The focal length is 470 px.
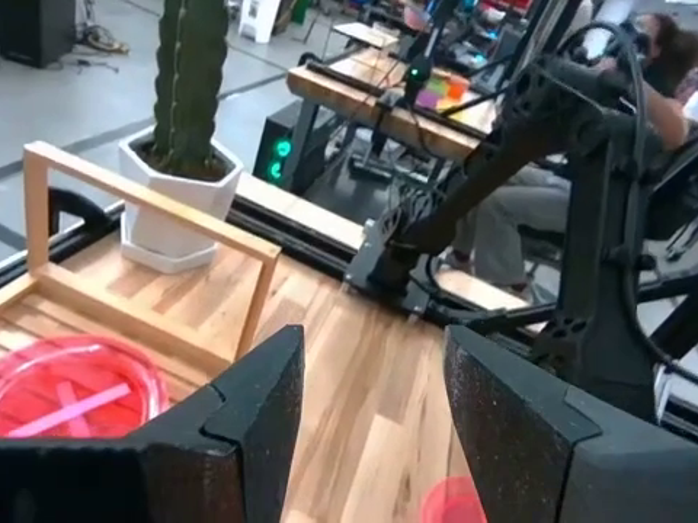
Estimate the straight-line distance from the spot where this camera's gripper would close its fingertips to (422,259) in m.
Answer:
0.65

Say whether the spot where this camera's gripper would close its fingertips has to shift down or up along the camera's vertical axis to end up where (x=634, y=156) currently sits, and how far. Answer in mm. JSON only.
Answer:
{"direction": "up", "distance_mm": 97}

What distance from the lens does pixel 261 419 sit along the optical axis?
0.210ft

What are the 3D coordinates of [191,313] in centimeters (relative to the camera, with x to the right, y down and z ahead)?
(-18.9, 6.2, 55.8)

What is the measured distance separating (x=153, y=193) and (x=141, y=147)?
6.72 inches

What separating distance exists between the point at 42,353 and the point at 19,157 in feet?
7.47

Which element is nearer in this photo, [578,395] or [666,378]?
[578,395]

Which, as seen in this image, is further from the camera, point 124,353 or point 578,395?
point 124,353

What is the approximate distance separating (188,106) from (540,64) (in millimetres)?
354

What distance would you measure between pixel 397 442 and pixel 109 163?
7.989 feet

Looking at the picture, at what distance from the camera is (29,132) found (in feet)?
7.94

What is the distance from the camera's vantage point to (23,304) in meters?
0.48

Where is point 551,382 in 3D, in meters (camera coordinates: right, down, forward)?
(0.033, 0.020, 0.076)

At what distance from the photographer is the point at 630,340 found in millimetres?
331

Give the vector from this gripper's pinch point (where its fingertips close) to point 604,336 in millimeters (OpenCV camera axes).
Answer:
(168, 31, 215)

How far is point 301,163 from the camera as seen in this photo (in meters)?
2.19

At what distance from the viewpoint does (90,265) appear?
56.3cm

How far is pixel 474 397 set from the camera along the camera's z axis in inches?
3.41

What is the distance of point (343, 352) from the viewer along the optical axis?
59.3 cm

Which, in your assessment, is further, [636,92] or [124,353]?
[124,353]

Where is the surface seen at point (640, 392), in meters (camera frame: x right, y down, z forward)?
(0.199, 0.090, 0.323)

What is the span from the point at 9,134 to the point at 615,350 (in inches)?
113.30

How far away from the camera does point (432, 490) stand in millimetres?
474

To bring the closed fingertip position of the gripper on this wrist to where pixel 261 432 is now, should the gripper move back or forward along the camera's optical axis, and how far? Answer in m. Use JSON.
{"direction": "back", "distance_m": 0.045}

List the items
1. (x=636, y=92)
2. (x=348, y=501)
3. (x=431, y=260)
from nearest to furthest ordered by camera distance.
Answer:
1. (x=636, y=92)
2. (x=348, y=501)
3. (x=431, y=260)

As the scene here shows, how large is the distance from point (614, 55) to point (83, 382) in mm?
569

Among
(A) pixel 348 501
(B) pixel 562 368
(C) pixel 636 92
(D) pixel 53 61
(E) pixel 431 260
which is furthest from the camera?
(D) pixel 53 61
